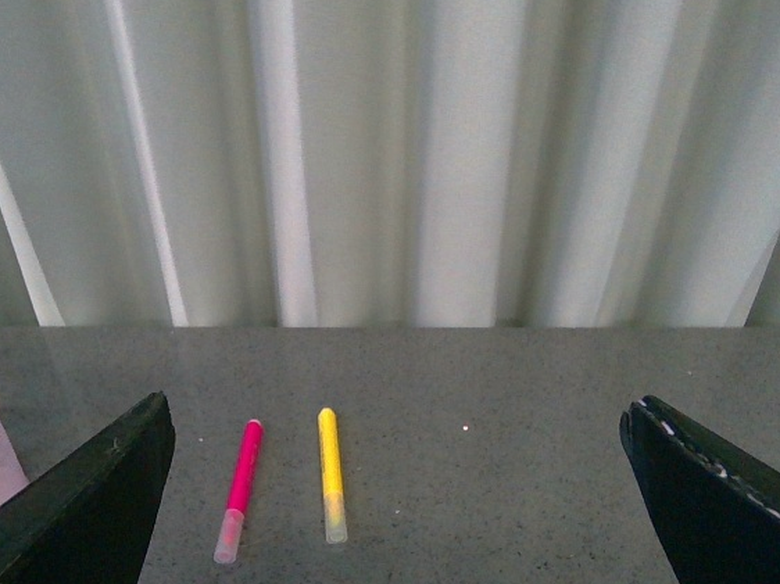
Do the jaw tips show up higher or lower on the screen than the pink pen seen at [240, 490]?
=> higher
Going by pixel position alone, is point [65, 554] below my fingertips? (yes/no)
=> yes
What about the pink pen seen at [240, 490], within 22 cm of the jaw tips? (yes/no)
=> no
